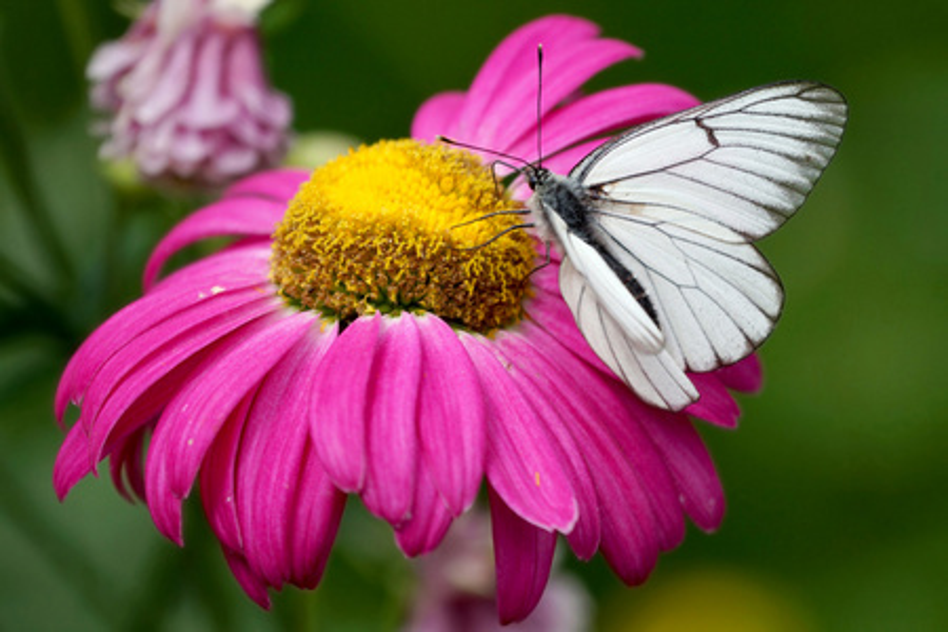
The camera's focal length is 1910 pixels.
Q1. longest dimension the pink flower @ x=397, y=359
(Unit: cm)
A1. 6.5 cm.

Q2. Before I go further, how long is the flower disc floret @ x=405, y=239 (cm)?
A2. 2.5 cm.

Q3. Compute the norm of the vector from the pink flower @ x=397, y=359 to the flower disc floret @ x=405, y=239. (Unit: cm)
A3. 1.5 cm.

